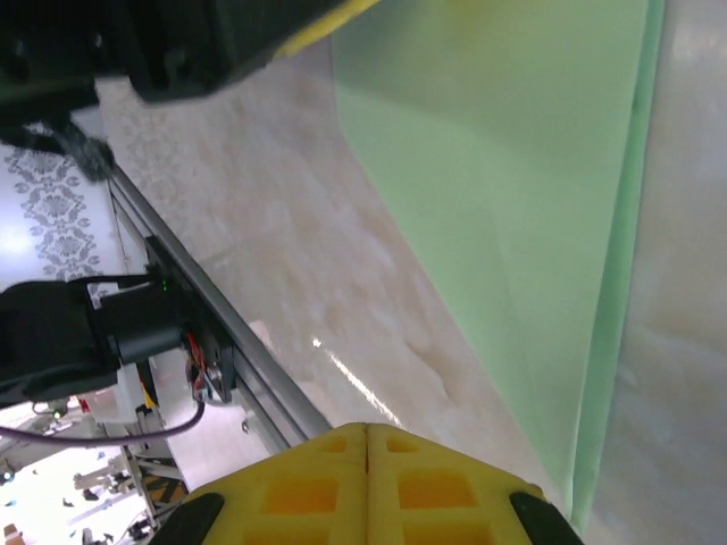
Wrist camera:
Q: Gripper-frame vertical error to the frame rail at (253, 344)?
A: 97 millimeters down
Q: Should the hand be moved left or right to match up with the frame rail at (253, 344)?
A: left
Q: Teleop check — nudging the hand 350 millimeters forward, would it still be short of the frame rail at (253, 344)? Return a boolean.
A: false
